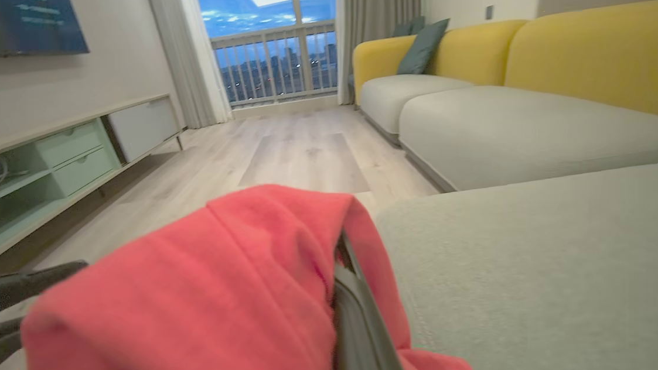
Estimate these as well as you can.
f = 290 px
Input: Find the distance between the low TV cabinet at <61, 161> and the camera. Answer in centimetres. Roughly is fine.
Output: 139 cm
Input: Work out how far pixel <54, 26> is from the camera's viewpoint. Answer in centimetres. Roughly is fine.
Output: 172 cm
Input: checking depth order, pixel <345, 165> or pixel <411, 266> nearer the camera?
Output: Pixel <411, 266>
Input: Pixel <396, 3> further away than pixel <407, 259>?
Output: Yep
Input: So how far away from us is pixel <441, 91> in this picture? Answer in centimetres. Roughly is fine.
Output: 175 cm
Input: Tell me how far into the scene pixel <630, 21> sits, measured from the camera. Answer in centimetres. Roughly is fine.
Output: 101 cm
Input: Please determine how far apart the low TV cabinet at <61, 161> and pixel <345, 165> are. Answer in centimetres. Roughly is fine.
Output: 153 cm
